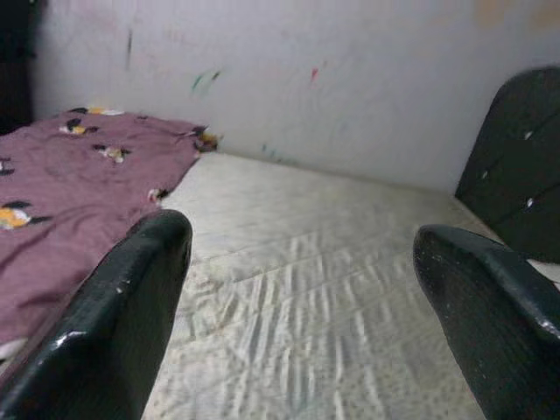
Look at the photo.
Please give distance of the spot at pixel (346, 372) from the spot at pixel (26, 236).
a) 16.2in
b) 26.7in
b
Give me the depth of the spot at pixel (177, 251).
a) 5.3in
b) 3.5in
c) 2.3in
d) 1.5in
b
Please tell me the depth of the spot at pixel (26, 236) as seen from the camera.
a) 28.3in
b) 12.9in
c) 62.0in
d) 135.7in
a
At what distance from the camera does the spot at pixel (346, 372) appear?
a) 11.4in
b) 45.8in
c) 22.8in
c
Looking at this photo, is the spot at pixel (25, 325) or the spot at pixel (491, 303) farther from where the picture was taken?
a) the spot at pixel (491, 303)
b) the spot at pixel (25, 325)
b
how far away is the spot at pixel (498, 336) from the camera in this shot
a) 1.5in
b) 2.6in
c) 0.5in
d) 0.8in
b
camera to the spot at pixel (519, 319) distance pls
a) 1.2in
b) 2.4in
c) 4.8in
b
